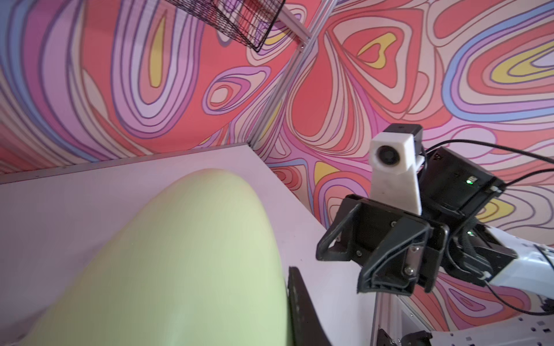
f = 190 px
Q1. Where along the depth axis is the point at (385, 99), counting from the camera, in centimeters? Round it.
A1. Somewhere near 62 centimeters.

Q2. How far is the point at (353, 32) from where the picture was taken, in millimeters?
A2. Somewhere near 628 millimeters.

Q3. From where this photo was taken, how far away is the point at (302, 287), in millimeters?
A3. About 78 millimeters.

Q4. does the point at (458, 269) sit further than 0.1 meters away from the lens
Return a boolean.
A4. true

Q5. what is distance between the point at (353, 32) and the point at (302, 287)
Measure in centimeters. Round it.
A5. I'd say 76 centimeters.

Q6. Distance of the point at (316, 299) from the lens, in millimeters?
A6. Its depth is about 499 millimeters.

